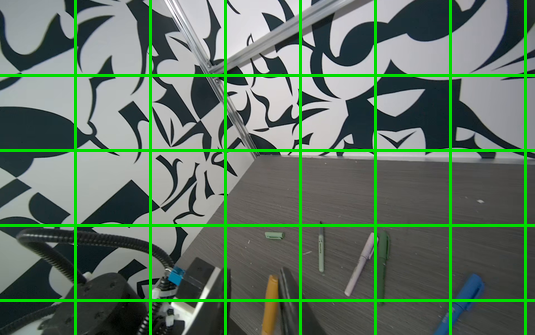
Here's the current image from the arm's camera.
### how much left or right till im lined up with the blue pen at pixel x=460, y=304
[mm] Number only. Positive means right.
313

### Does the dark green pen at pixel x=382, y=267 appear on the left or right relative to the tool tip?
right

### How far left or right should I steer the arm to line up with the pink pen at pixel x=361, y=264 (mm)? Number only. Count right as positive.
222

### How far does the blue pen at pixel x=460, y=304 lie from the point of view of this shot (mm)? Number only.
284

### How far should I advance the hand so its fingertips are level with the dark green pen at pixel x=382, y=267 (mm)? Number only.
181

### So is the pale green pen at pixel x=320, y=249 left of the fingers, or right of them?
right

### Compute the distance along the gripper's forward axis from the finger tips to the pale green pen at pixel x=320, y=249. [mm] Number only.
254

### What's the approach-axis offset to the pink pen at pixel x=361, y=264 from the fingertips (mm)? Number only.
197

